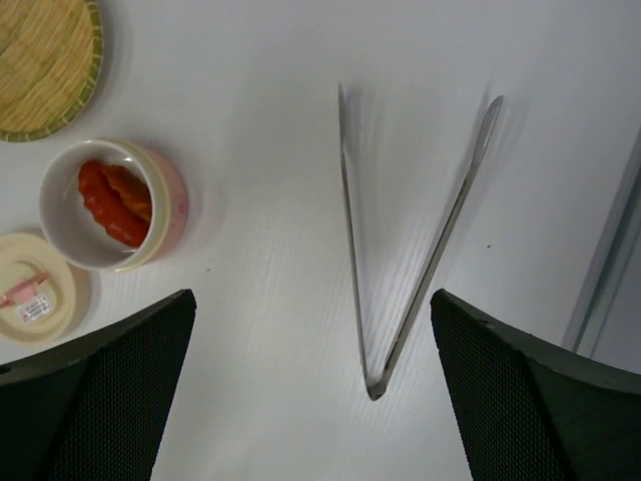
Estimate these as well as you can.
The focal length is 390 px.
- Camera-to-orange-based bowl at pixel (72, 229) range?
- 13.7 inches
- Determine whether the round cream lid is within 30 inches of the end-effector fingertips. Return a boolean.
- True
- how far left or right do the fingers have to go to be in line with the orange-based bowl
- Left by 8.6 inches
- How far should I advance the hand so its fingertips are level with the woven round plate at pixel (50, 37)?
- 11.8 inches
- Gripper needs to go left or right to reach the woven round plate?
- Left
